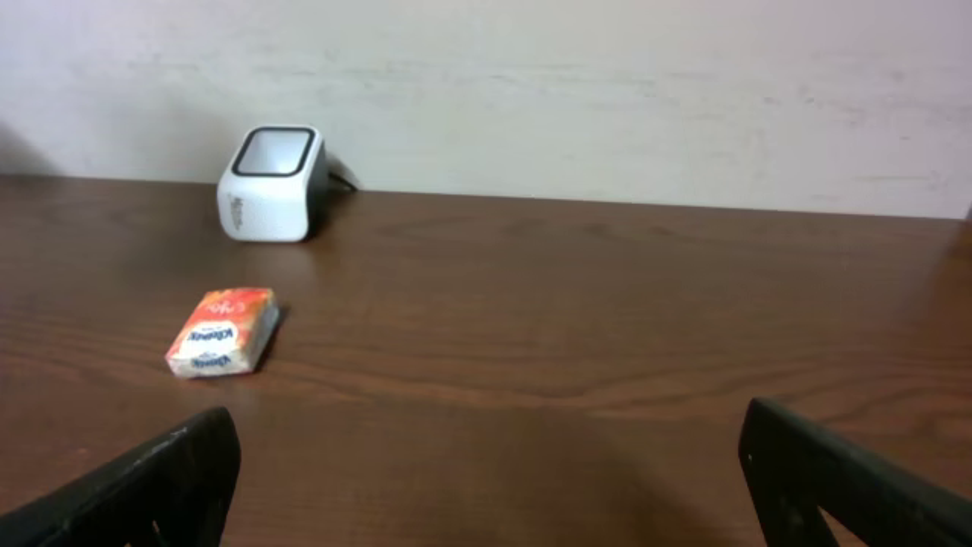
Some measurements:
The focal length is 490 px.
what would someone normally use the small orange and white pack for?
It looks like a pocket pack of tissues, used for wiping your nose or hands.
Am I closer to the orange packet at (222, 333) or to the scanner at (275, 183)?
orange packet
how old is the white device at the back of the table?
Can't tell its age from a photo.
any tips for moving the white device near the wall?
Go gently, mind the attached cable.
